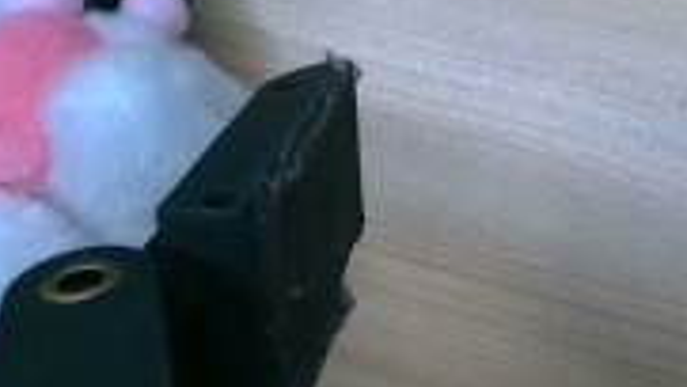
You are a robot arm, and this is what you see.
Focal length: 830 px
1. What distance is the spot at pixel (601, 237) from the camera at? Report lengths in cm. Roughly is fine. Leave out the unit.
14
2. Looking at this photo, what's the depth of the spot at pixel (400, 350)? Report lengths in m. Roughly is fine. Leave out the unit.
0.14
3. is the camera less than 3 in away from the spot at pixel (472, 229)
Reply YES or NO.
NO
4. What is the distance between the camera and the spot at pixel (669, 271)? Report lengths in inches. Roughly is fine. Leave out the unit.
5
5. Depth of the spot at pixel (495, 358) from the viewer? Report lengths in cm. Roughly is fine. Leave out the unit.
14
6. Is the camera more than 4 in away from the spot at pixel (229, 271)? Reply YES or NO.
NO
